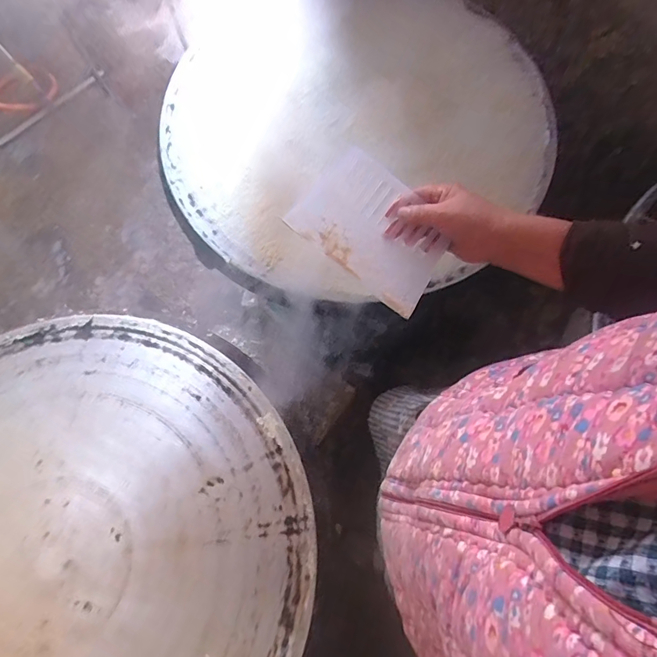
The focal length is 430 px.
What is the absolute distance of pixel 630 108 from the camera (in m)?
0.900

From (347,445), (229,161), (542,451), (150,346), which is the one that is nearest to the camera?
(542,451)

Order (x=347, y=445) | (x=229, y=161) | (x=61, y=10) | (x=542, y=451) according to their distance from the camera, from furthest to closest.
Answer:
(x=61, y=10), (x=347, y=445), (x=229, y=161), (x=542, y=451)

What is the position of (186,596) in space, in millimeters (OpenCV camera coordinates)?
(-170, 322, 517)

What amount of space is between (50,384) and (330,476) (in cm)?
80.7

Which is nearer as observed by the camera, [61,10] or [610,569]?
[610,569]

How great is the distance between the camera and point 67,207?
62.26 inches

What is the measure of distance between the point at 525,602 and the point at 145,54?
2077 mm

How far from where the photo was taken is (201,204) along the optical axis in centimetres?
66.9

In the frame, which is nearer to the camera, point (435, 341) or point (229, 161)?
point (229, 161)

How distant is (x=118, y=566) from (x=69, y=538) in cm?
7.0

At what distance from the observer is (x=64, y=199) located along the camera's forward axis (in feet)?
5.241

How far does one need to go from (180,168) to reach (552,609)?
70.8cm

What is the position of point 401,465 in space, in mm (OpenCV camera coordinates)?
(70, 132, 416)

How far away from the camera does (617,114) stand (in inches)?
36.69

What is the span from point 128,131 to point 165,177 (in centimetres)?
143.2

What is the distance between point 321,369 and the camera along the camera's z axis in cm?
116.4

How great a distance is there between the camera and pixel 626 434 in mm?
190

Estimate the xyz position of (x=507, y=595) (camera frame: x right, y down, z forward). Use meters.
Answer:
(0.090, 0.134, 0.216)

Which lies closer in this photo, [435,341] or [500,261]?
[500,261]

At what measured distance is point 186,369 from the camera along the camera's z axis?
1.983ft

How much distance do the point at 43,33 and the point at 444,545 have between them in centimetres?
214.1

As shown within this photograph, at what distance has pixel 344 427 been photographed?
120.7 cm
